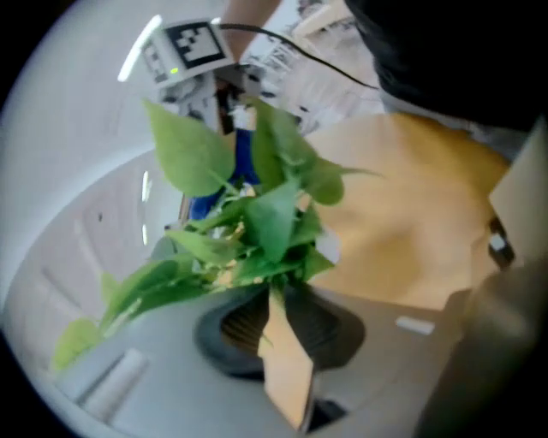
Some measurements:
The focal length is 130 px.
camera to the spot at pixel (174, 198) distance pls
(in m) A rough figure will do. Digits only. 5.1
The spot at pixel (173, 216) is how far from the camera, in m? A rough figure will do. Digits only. 5.2
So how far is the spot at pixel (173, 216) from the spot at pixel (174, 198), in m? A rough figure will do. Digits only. 0.9
